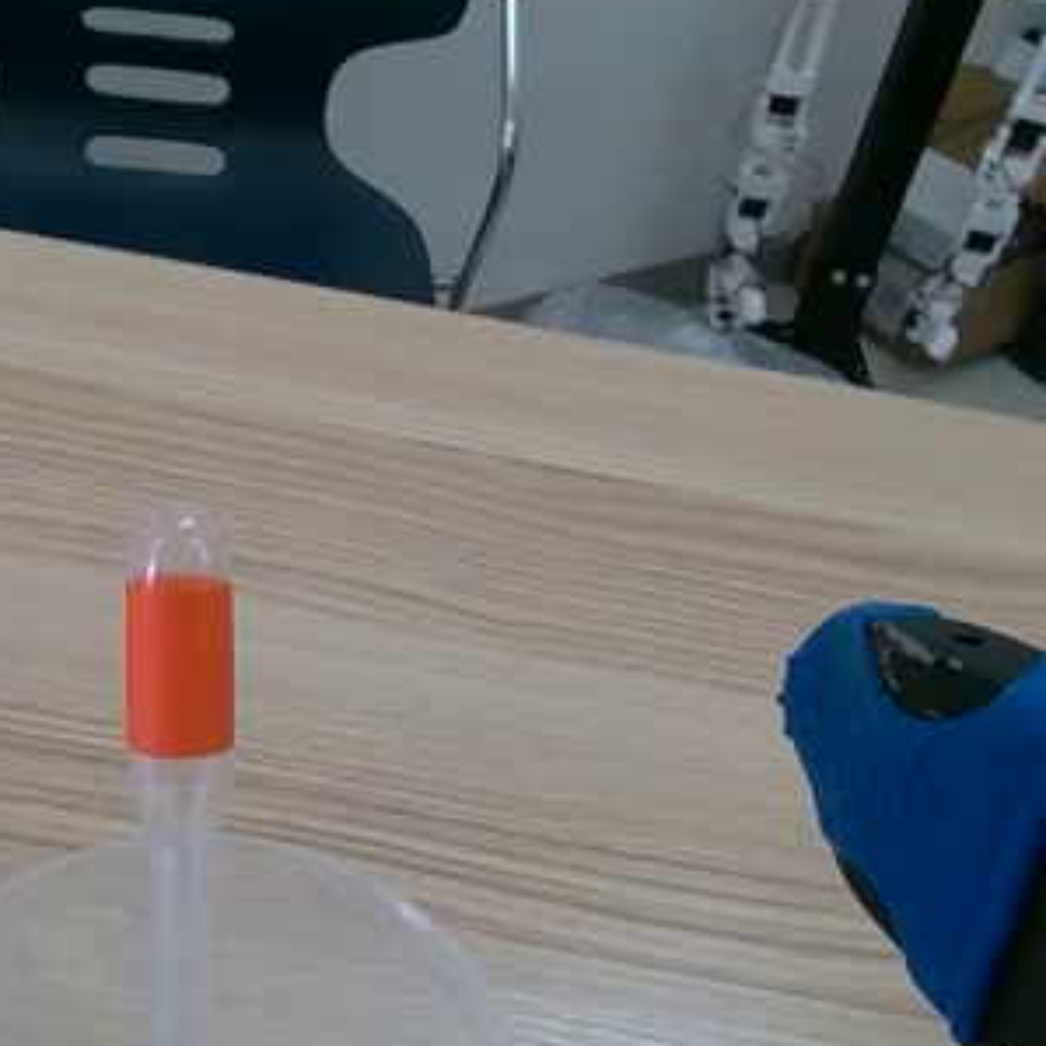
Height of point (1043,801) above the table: 0.177 meters.
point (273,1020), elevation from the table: 0.080 meters.
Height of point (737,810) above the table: 0.000 meters.
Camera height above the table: 0.240 meters.
